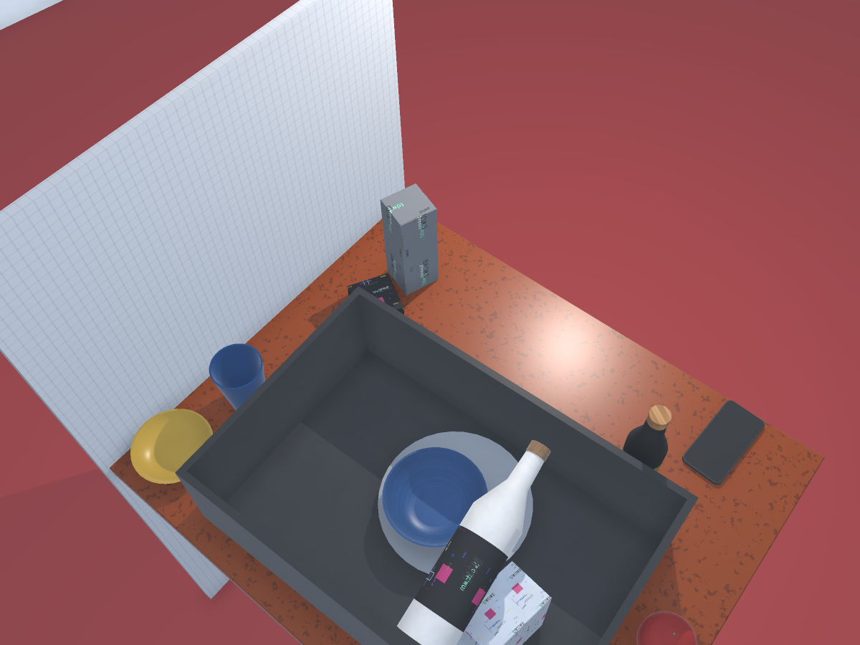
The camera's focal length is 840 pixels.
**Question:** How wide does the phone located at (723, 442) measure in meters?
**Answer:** 0.07

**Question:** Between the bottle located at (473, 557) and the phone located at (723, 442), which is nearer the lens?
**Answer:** bottle

